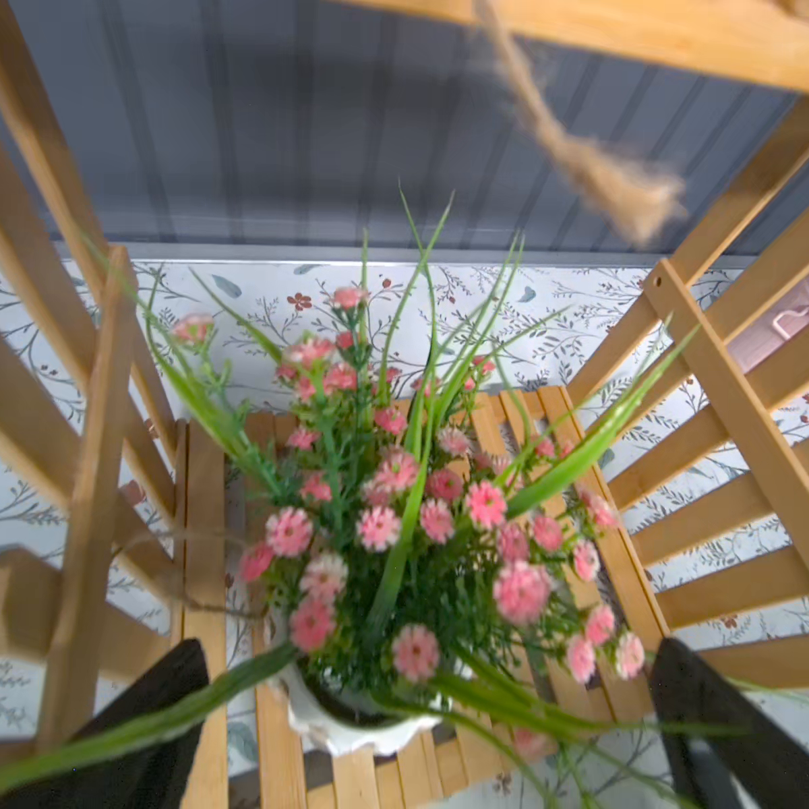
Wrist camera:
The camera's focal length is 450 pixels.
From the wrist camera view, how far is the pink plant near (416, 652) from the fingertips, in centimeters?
Measured at the fingertips, my distance to the pink plant near (416, 652) is 1.1 cm.
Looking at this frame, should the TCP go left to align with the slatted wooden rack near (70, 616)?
Yep
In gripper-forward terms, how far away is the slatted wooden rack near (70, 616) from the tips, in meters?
In the gripper's forward direction, the gap from the tips to the slatted wooden rack near (70, 616) measures 0.017 m.
